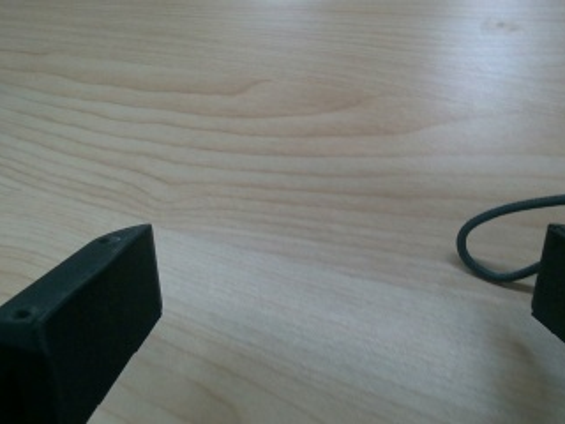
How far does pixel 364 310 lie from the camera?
111 millimetres

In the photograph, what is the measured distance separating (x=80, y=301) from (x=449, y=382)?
88mm

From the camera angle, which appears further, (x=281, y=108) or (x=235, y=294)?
(x=281, y=108)

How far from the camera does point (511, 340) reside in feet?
0.324

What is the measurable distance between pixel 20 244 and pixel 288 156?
0.342 feet

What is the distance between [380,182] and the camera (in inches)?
5.36

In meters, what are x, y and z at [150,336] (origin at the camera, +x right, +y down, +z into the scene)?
(-0.039, 0.037, 0.118)

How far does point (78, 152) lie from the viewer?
0.568ft

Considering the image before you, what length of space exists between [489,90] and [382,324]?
11.1 cm

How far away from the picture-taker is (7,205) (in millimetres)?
161

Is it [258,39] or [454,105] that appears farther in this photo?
[258,39]

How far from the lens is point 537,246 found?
0.112 m

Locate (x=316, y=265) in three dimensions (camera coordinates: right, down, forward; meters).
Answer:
(0.011, 0.017, 0.122)

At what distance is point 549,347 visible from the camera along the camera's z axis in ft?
0.315

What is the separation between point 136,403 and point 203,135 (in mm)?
103

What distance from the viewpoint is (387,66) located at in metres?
0.173

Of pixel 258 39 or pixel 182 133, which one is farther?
pixel 258 39

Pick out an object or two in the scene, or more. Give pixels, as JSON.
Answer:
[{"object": "dark cable", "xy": [504, 211]}]
